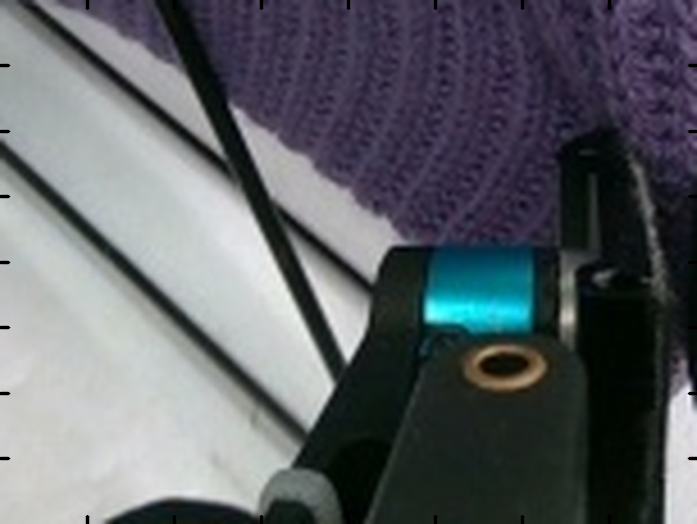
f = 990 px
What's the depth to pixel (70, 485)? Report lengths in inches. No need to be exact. About 8 in
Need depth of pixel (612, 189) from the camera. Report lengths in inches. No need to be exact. About 4 in
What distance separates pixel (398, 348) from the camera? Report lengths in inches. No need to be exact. About 3 in
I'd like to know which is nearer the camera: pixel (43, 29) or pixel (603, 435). Pixel (603, 435)
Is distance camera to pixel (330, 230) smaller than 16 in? Yep
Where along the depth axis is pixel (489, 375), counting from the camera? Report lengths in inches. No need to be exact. About 3 in
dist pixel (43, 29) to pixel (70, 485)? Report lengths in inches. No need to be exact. About 5 in
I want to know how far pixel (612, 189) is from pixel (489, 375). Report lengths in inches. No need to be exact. About 1 in
